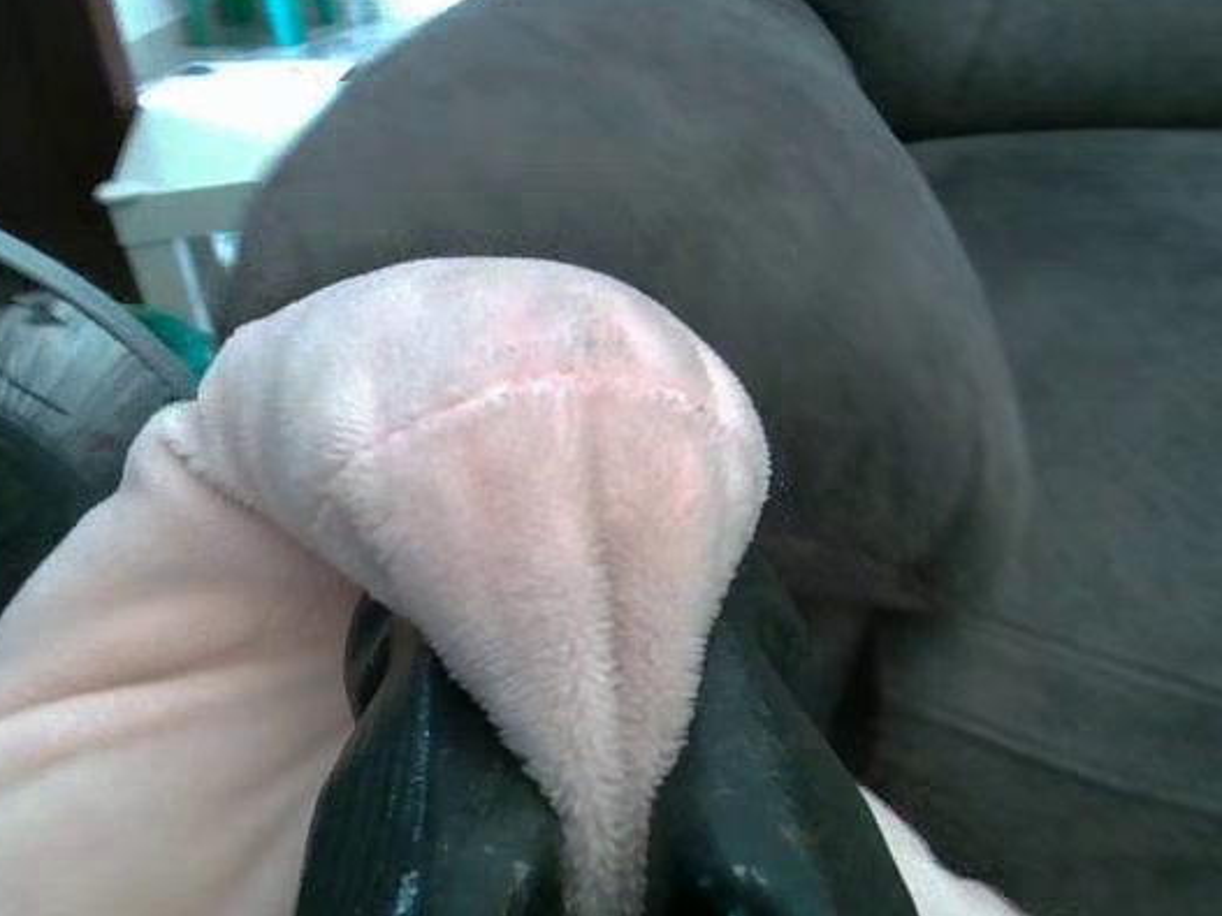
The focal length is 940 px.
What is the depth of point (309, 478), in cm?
6.5
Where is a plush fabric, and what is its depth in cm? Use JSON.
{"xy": [666, 131], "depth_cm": 28.1}
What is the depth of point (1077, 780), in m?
0.335
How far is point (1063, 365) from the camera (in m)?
0.392
